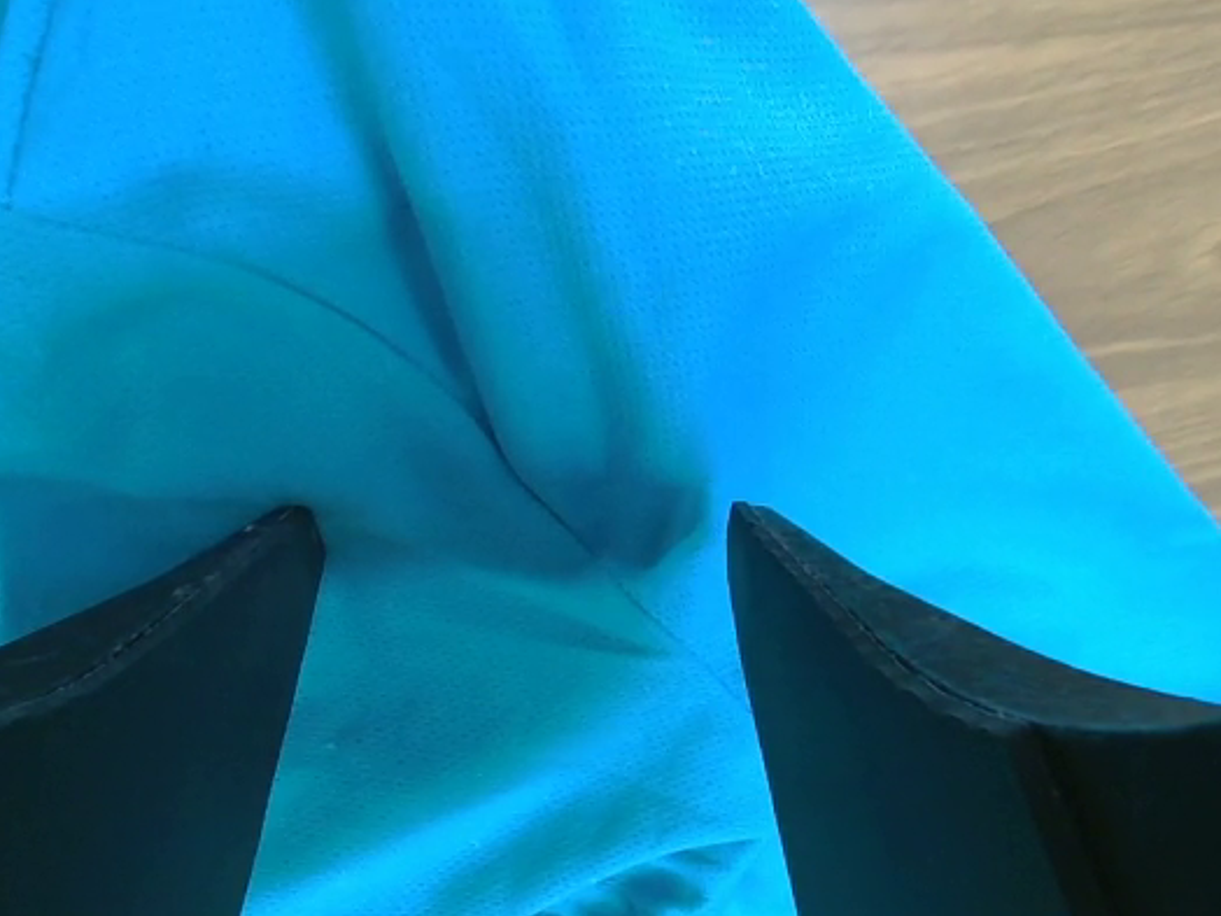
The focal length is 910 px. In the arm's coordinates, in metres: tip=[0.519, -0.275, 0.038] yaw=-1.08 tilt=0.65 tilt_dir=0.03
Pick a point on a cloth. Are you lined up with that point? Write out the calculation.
Cloth: pixel (434, 196)
Going straight down, the gripper lands at: (511, 508)
Error right in the picture: about -0.011 m
Error up in the picture: about 0.051 m
Picture right, in the arm's axes = (cos(yaw), sin(yaw)) = (cos(-1.08), sin(-1.08)) = (0.471, -0.882)
Picture up, in the arm's axes = (-sin(yaw), cos(yaw)) = (0.882, 0.471)
Move = error right * picture right + error up * picture up = -0.011 * (0.471, -0.882) + 0.051 * (0.882, 0.471) = (0.040, 0.034) m
Target = tip + move = (0.519, -0.275) + (0.040, 0.034) = (0.559, -0.241) m
Length of the move = sqrt(0.040^2 + 0.034^2) = 0.052 m
Lined up (within 0.02 m)? 0.052 >= 0.02, so no
